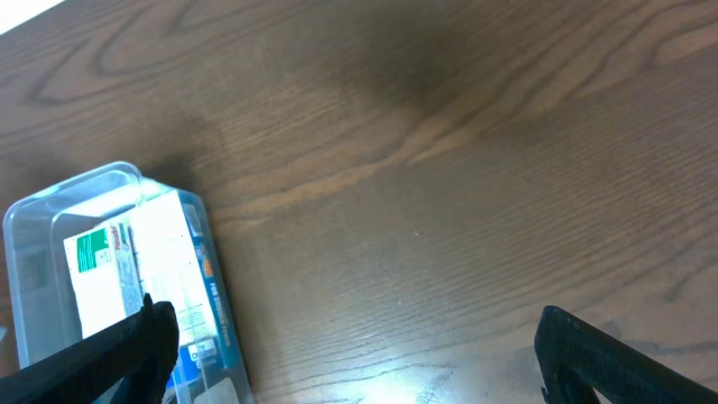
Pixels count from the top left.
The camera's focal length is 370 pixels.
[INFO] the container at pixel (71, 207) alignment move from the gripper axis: 25.5 cm to the left and 6.7 cm down
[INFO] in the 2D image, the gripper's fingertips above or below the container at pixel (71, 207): below
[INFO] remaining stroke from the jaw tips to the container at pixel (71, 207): 21.6 cm
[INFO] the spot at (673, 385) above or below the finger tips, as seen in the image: below
